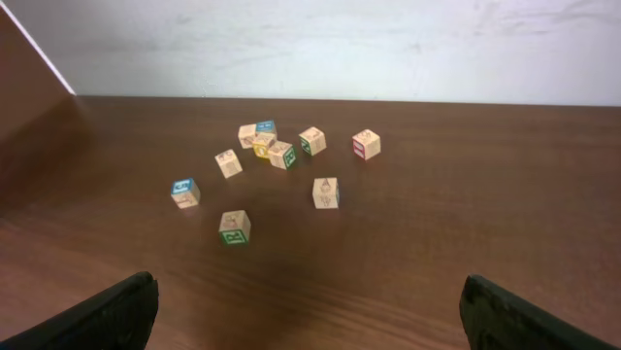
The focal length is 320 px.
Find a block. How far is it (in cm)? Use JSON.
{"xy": [234, 229], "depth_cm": 39.2}
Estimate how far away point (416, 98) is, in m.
0.58
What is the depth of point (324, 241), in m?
0.39
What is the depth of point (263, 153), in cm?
52.6
